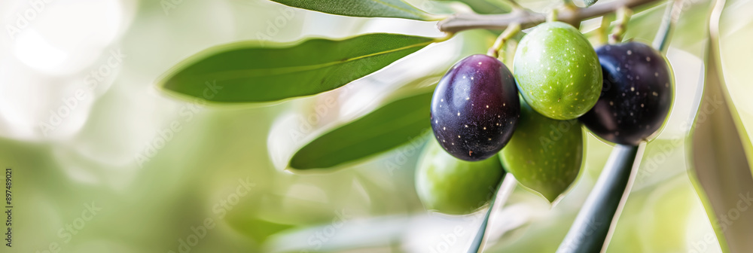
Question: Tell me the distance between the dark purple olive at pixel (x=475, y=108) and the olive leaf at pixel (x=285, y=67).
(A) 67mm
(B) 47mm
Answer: (B) 47mm

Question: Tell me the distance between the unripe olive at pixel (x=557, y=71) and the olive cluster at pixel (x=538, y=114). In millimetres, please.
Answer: 19mm

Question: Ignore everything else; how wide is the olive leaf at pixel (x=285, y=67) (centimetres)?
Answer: 1.1cm

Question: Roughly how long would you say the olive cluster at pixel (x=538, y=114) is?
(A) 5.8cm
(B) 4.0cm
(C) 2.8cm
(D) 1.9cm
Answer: (A) 5.8cm

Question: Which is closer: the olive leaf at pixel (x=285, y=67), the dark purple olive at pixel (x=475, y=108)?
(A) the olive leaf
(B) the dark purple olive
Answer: (B) the dark purple olive

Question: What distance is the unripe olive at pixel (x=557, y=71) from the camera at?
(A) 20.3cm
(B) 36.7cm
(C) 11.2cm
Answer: (C) 11.2cm

